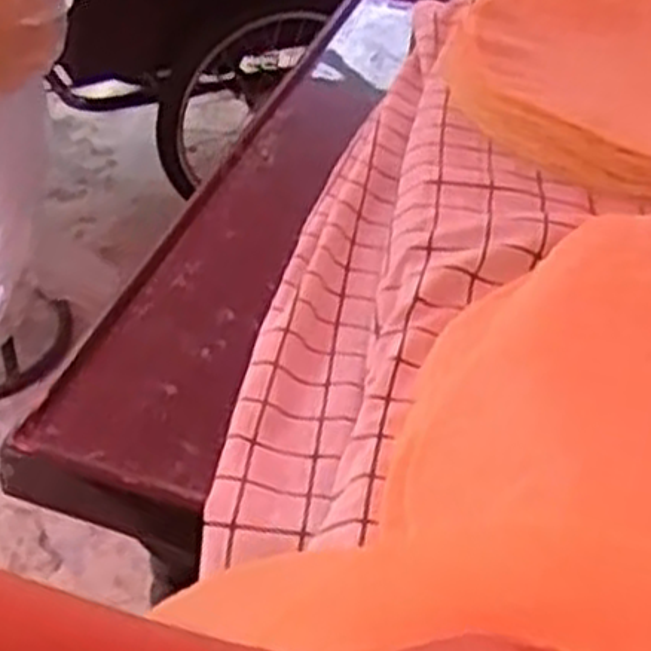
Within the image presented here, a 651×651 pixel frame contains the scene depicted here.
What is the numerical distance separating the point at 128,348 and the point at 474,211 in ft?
0.948

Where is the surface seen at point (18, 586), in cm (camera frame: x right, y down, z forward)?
(-11.1, 9.4, 40.1)

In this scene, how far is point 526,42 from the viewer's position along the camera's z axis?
1.044 m

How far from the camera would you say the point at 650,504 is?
0.582 metres

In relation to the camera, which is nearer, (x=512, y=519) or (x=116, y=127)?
(x=512, y=519)

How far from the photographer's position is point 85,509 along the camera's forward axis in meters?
0.705

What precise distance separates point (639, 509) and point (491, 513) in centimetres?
7.6

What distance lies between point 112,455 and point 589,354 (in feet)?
0.990

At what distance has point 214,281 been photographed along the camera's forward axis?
33.03 inches

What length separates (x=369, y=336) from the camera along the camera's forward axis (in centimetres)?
78.8

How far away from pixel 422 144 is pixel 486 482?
0.414m

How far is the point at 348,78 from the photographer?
1.165 metres

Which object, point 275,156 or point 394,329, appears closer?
point 394,329

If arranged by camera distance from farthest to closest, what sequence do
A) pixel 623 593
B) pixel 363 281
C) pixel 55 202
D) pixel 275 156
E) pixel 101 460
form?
1. pixel 55 202
2. pixel 275 156
3. pixel 363 281
4. pixel 101 460
5. pixel 623 593

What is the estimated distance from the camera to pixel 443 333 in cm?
74.7

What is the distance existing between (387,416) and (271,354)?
0.117 metres

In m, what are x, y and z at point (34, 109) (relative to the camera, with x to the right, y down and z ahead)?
(-0.461, -0.343, 1.730)

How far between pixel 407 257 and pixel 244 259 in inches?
5.20

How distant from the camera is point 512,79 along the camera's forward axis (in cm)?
95.7

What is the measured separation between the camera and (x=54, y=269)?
5.845 feet

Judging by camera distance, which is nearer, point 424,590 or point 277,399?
point 424,590

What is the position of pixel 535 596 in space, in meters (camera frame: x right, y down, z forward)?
(0.102, 0.132, 0.549)

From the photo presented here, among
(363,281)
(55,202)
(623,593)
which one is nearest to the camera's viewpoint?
(623,593)
